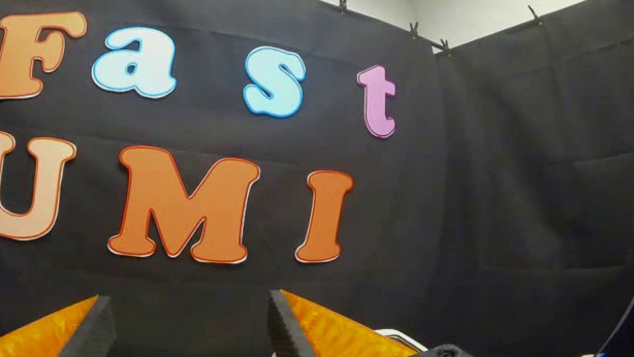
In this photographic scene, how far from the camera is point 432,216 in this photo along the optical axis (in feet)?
3.918

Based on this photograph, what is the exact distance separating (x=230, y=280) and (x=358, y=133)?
616 millimetres

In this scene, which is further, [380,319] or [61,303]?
[380,319]

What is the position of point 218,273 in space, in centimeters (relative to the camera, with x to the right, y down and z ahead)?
(-23.4, 28.1, 78.9)

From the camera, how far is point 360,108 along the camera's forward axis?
105.6 cm

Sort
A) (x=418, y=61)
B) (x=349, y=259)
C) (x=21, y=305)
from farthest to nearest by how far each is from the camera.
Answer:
(x=418, y=61), (x=349, y=259), (x=21, y=305)

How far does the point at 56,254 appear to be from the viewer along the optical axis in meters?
0.582

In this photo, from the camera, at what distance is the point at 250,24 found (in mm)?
896

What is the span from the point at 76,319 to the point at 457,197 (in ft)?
4.198

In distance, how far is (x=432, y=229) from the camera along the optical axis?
119.3 centimetres

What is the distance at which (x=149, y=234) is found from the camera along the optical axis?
70.2 cm

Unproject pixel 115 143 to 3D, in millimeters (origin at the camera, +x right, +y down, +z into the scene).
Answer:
(-470, -90, 665)

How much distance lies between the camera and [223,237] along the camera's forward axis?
2.603 ft

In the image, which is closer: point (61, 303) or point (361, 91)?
point (61, 303)

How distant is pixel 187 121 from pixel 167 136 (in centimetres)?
6.9

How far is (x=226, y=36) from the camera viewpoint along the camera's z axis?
84.7cm

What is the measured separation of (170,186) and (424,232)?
2.958 feet

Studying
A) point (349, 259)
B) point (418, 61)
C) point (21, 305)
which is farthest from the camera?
point (418, 61)

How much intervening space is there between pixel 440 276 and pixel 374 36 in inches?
40.68

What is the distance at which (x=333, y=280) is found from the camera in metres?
0.965

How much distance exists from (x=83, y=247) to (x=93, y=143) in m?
0.292

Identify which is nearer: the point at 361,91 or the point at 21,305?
the point at 21,305

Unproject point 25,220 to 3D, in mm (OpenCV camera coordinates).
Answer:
(-656, 136, 540)
